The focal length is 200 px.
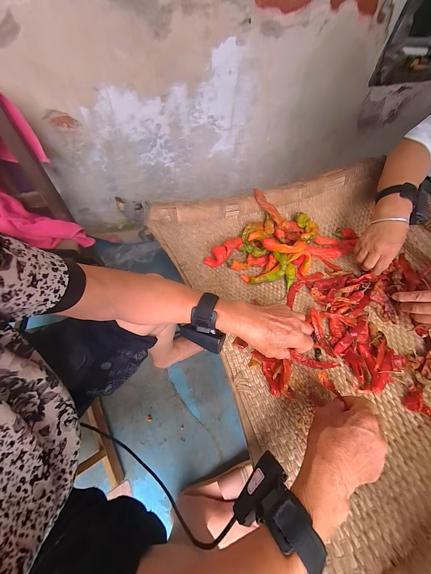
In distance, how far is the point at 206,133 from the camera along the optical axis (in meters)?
0.688

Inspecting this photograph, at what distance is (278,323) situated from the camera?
0.914 ft

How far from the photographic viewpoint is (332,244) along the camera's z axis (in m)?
0.497

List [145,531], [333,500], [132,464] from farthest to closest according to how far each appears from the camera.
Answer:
[132,464] → [145,531] → [333,500]

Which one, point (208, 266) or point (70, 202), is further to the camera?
point (70, 202)

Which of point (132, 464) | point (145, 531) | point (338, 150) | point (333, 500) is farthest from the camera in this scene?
point (338, 150)

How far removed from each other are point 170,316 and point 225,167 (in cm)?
77.2

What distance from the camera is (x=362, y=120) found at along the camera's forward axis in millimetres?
884

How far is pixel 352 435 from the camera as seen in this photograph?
0.710 ft

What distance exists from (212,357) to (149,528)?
18.74 inches

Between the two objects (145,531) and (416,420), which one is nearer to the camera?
(145,531)

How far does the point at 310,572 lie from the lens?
15.4cm

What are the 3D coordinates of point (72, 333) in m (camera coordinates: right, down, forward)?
(-0.226, 0.074, 0.316)

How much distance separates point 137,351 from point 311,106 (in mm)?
991

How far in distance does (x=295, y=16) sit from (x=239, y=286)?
0.649m

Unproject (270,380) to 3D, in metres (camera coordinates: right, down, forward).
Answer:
(0.091, 0.155, 0.323)

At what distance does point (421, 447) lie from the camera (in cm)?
28.0

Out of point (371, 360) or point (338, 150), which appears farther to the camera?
point (338, 150)

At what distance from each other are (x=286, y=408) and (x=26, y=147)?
795 mm

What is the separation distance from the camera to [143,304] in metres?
0.267

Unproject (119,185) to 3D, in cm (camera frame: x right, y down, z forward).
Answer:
(-34.3, -36.4, 72.1)

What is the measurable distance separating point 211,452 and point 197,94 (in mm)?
1047

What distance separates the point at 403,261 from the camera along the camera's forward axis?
472 mm
